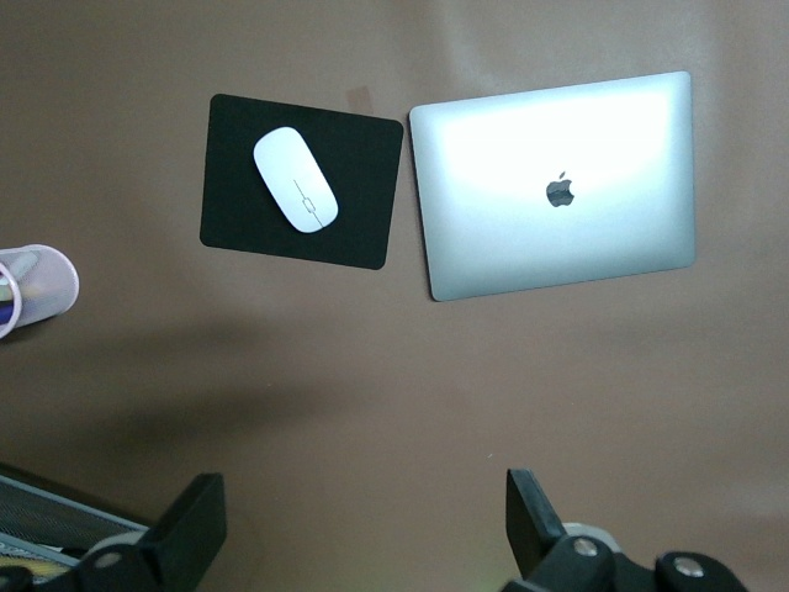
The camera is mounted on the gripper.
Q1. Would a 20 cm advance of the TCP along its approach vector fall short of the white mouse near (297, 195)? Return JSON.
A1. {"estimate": true}

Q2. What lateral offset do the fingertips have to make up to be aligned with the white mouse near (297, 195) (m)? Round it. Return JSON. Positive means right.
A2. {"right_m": -0.10}

